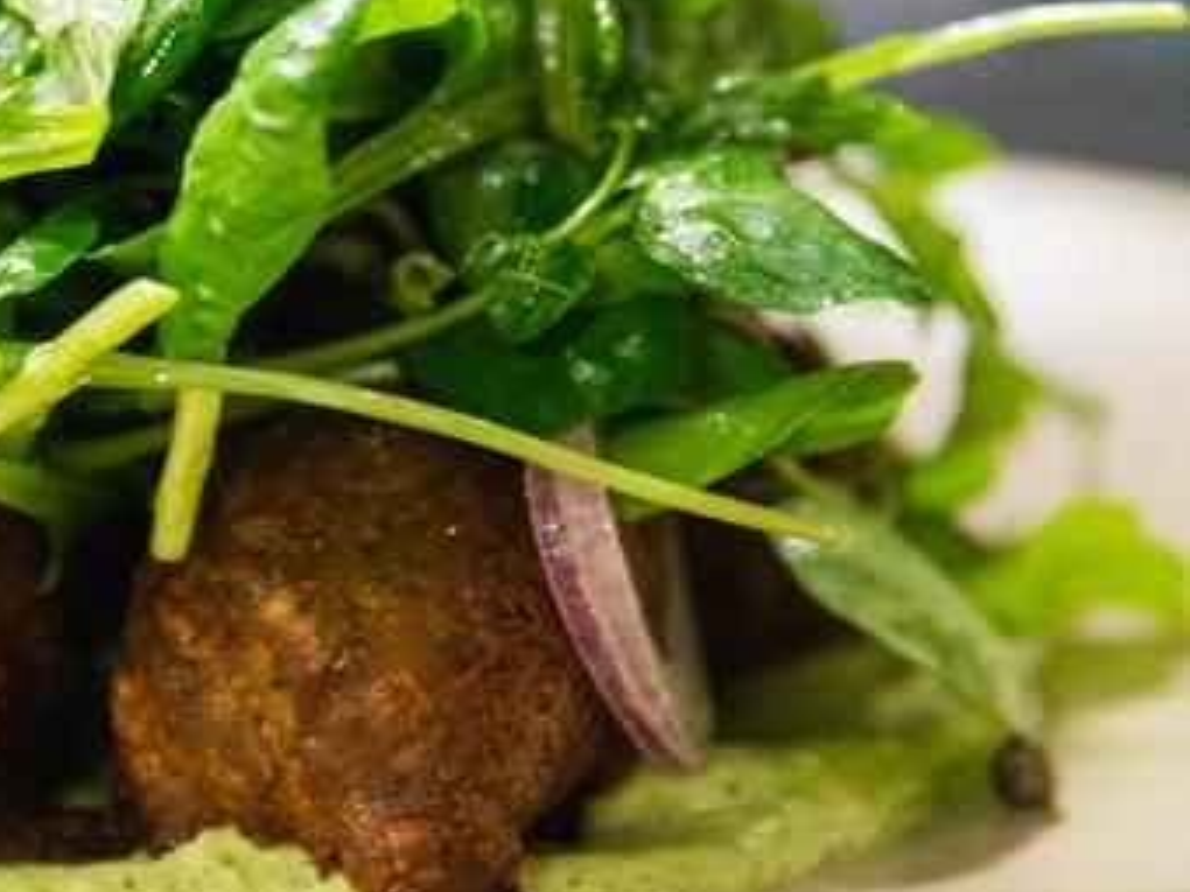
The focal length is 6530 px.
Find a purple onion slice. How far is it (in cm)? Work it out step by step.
Location: (621, 620)
Endpoints: (544, 470), (694, 771)
Size in pixels = sqrt((694 - 544)^2 + (771 - 470)^2) = 336 px
Physical size ≈ 2.3 cm
Distance from the camera = focal length * physical size / size in pixels = 6530 * 2.3 / 336 = 44.7 cm
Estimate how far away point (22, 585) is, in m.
0.455
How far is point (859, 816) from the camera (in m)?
0.453
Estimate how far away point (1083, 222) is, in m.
0.606
